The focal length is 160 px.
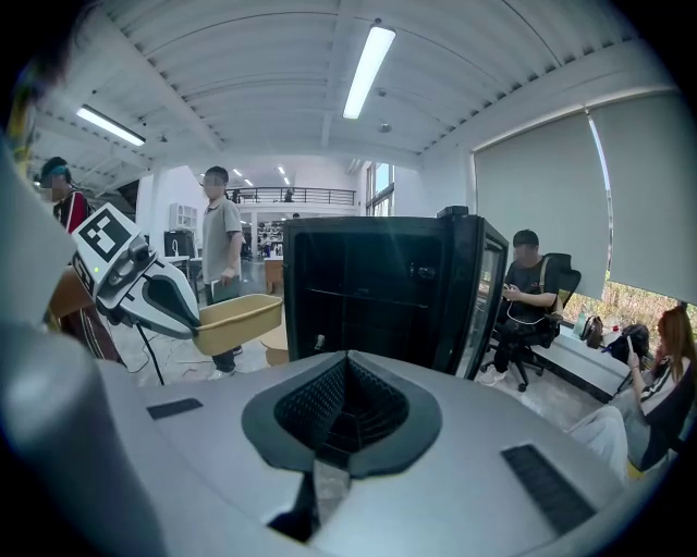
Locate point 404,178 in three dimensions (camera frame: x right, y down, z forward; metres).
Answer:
(1.206, -2.111, 3.236)

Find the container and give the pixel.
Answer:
[230, 320]

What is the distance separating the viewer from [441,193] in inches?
91.01

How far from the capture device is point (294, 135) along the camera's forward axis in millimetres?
2114

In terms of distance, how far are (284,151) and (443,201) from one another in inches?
107.58

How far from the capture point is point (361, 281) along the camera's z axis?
0.354 metres

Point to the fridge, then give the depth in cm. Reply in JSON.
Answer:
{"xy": [377, 288], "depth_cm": 34.5}

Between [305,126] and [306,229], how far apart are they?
2.714m

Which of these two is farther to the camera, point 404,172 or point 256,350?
point 404,172

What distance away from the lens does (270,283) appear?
2419 mm

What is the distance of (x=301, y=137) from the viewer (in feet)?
7.164

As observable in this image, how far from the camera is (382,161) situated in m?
2.597

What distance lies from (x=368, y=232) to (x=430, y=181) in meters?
3.066

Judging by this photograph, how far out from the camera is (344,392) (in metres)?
0.097

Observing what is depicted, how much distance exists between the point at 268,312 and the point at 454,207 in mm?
336

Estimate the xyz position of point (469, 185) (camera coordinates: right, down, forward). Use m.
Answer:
(1.675, -1.246, 1.832)

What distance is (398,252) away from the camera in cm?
31.2

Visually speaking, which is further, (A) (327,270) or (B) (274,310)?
(A) (327,270)

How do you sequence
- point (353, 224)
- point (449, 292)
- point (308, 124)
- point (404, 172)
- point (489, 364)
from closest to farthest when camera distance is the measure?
1. point (449, 292)
2. point (353, 224)
3. point (489, 364)
4. point (308, 124)
5. point (404, 172)
